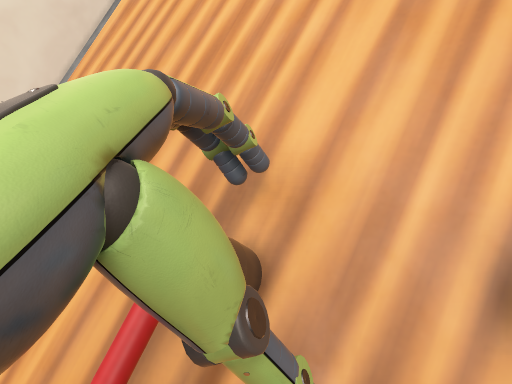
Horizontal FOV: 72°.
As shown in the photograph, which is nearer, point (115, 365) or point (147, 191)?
point (147, 191)

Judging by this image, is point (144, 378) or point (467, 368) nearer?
point (467, 368)

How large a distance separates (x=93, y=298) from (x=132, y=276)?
24.1 centimetres

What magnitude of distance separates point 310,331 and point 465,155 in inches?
4.99

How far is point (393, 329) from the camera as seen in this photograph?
0.569ft

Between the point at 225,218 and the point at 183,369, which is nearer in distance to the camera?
the point at 183,369

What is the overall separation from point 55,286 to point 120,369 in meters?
0.133

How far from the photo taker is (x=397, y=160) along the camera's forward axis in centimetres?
20.9

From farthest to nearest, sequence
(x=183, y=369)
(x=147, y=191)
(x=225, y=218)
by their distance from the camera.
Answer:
(x=225, y=218) → (x=183, y=369) → (x=147, y=191)

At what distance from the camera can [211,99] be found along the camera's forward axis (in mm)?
161

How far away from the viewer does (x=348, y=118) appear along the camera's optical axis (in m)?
0.240

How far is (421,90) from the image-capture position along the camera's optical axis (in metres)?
0.221

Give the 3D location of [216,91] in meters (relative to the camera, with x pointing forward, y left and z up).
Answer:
(0.324, 0.036, 0.092)

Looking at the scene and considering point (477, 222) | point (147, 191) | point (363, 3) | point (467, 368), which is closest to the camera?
point (147, 191)

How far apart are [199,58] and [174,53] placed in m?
0.046

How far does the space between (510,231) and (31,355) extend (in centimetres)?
35.3

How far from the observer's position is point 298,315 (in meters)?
0.199

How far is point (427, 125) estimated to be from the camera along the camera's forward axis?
0.687 feet

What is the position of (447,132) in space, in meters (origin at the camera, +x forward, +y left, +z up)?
(0.202, -0.109, 0.034)

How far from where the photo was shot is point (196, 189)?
0.928ft

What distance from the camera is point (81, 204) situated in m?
0.066

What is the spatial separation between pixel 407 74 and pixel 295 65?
0.298 ft

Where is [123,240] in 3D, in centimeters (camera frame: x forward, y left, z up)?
(7.7, 2.9, -1.1)
